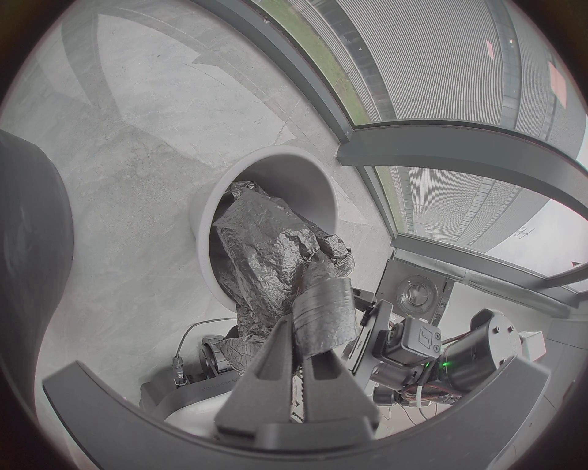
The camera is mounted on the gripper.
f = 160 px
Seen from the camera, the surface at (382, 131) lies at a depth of 18.8 inches.
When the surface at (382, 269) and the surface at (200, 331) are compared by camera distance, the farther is the surface at (382, 269).
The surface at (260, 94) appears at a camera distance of 12.9 inches.
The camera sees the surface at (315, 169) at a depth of 8.2 inches.
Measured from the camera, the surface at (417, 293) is 58.1 inches away.
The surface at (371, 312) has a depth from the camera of 6.3 inches.
